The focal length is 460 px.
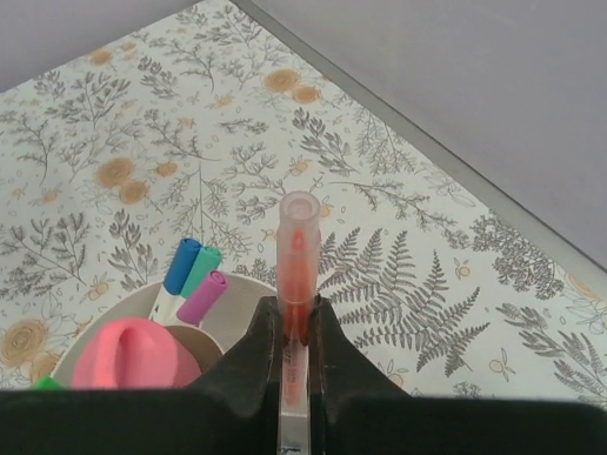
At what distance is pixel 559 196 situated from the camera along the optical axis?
354mm

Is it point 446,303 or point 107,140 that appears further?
point 107,140

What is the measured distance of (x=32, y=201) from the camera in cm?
45.5

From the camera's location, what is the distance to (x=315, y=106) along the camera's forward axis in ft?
1.578

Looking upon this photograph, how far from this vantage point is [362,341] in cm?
32.0

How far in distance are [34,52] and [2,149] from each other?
0.600ft

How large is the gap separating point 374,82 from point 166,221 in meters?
0.259

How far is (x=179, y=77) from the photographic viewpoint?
1.802 ft

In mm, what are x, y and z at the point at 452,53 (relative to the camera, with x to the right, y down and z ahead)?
(121, -141, 381)

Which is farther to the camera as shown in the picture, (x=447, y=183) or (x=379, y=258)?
(x=447, y=183)

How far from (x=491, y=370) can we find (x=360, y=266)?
0.118 m

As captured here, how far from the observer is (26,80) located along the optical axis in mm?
635

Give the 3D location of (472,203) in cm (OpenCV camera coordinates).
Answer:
(13.8, -1.9, 37.8)

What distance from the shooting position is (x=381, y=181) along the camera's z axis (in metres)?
0.406

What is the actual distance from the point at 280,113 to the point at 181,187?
129mm

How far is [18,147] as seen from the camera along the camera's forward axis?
512 millimetres

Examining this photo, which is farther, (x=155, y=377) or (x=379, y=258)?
(x=379, y=258)

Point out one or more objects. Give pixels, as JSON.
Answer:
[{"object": "orange-pink pen", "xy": [299, 258]}]
